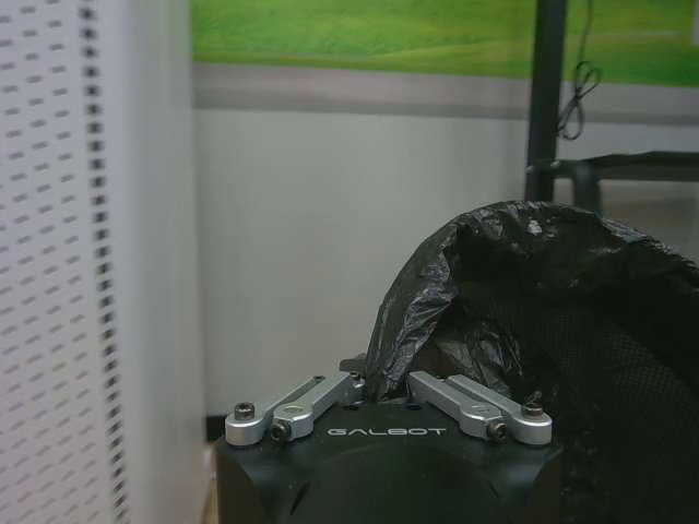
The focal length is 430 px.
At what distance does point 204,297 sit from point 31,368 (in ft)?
1.727

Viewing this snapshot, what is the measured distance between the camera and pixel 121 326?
13.89 inches

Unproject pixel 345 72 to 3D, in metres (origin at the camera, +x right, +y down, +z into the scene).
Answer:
(-0.012, -0.388, 0.850)

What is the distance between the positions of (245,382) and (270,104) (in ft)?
1.877

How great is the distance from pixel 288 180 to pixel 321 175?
0.220 ft

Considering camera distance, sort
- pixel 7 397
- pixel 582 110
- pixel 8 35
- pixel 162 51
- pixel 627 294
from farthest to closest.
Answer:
pixel 582 110, pixel 162 51, pixel 7 397, pixel 8 35, pixel 627 294

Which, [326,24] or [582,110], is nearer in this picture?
[326,24]

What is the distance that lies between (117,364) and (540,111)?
30.73 inches

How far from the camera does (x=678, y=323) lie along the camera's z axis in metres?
0.241

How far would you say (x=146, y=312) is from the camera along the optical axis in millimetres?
375

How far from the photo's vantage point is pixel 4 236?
326mm

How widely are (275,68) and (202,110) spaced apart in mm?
164

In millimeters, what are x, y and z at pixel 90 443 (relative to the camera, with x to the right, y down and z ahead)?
(-219, 147, 356)

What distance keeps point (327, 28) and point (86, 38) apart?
2.002 feet

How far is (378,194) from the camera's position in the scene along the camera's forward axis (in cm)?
89.4

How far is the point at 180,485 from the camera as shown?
0.494 meters

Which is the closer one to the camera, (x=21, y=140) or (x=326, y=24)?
(x=21, y=140)

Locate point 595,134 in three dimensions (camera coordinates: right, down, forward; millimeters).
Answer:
(544, -297, 949)

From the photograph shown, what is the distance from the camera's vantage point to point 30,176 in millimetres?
323

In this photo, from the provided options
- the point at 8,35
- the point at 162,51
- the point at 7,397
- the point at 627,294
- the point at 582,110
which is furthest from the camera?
the point at 582,110

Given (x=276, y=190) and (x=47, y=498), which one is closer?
(x=47, y=498)

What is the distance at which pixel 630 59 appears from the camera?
93.6 cm

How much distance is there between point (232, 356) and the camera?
2.941 ft
